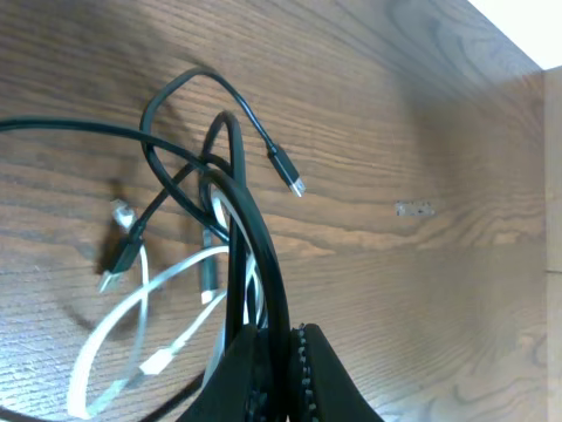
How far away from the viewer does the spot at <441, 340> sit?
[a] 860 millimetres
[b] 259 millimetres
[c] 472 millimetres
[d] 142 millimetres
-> c
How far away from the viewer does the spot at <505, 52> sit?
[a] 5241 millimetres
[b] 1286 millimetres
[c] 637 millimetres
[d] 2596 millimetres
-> c
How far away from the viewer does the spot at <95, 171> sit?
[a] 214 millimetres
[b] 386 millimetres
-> a
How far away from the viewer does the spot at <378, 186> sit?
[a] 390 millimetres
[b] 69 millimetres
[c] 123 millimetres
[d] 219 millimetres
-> a
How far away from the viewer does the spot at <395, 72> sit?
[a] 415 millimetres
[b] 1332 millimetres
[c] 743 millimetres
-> a
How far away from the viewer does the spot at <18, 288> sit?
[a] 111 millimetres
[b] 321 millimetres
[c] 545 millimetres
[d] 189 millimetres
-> d
